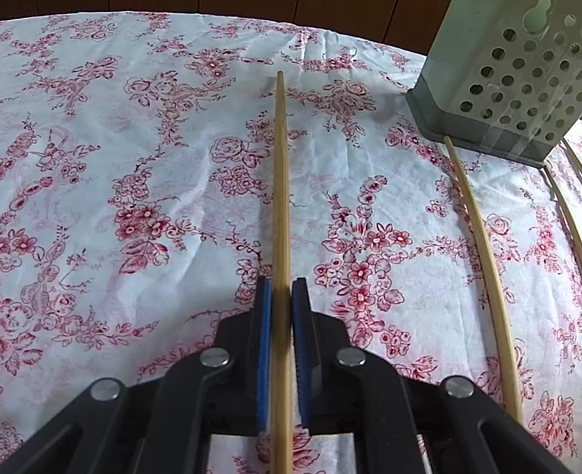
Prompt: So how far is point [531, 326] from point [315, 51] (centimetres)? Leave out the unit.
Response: 24.0

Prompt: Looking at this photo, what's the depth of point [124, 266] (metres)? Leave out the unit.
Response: 0.123

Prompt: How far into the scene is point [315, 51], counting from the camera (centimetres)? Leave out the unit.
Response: 24.6

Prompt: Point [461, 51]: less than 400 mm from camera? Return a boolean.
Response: True

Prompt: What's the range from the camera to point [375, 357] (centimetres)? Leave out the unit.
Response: 8.1

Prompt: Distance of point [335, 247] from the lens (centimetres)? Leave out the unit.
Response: 14.8

